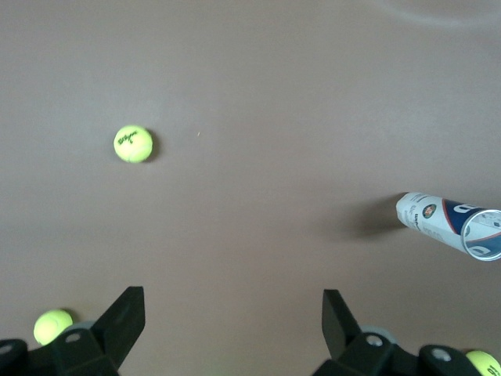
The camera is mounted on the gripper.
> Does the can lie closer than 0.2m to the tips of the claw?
nope
